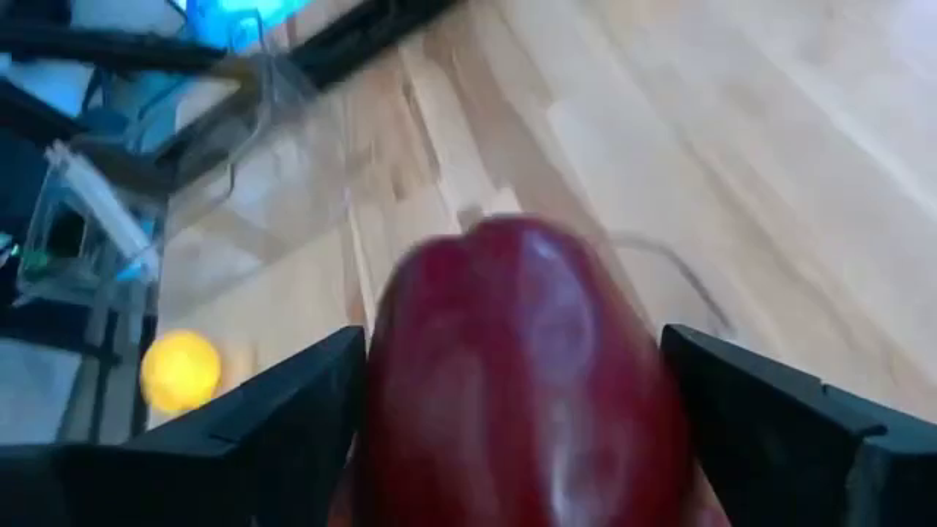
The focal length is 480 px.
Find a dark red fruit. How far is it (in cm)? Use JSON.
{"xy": [520, 381], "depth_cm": 7.9}
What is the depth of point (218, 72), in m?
0.436
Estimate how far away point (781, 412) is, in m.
0.071
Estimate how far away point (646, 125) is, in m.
0.309
